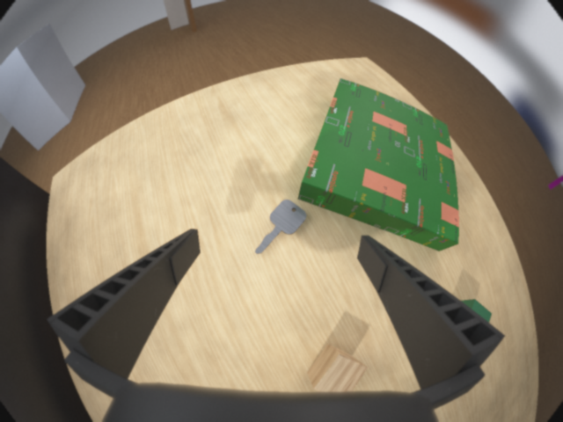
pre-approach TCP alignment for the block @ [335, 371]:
Right: 4 centimeters, then down: 8 centimeters
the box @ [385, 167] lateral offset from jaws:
Right: 9 centimeters
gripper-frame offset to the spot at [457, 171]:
Right: 24 centimeters, then up: 4 centimeters, then forward: 11 centimeters
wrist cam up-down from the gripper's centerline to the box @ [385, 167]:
Up: 4 centimeters
